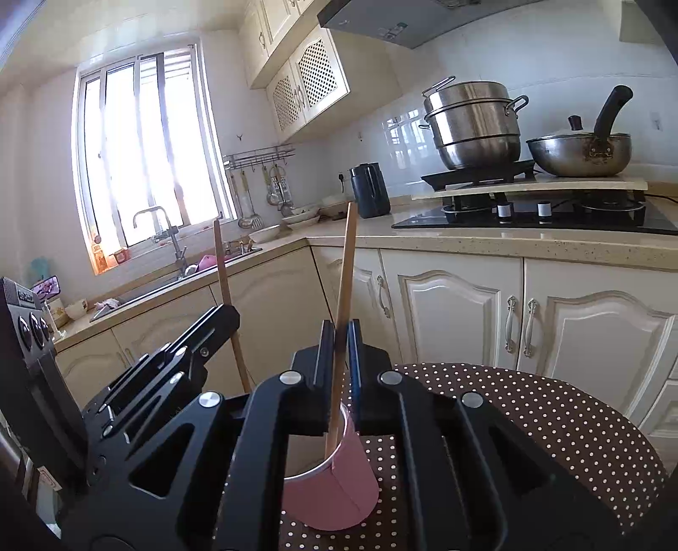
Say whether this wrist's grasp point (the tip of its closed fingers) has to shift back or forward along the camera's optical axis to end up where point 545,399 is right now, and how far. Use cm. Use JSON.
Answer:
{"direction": "forward", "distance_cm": 5.2}

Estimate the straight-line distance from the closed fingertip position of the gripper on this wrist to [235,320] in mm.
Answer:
75

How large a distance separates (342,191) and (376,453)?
1635 mm

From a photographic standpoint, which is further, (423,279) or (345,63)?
(345,63)

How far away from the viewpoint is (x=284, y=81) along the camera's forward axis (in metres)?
1.244

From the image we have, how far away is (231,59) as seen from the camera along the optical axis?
1.260m

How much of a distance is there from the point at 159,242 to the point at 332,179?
118.1 centimetres

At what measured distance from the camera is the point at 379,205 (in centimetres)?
108.9

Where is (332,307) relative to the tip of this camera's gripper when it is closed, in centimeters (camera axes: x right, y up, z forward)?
(-4.0, -16.2, 99.0)

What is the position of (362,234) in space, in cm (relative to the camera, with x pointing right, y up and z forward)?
(6.4, 8.0, 79.4)

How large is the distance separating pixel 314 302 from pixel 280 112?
1.158 m

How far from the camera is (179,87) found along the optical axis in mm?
1196

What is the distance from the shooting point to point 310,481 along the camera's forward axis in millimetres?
102

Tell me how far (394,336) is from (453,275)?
35.9cm

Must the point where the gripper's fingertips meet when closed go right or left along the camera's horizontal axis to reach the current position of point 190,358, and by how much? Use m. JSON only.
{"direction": "left", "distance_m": 0.080}

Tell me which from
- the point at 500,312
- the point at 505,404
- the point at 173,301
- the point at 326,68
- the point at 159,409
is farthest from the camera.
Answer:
the point at 326,68

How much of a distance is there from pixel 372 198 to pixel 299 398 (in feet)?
3.480

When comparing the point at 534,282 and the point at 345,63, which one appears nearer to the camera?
the point at 534,282

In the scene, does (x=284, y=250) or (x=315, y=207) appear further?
(x=315, y=207)

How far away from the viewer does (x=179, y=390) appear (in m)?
0.085

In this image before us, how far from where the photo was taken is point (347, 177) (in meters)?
1.641

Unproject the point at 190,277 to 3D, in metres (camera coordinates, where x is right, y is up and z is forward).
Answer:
(-0.570, -0.064, 0.875)

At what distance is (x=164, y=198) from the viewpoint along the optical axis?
1.262 m

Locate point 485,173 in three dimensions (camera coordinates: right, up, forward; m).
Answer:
(0.364, 0.221, 0.561)

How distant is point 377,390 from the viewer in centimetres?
7.5

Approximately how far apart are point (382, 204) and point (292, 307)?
0.574 metres

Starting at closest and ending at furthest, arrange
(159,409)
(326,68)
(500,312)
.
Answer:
(159,409), (500,312), (326,68)
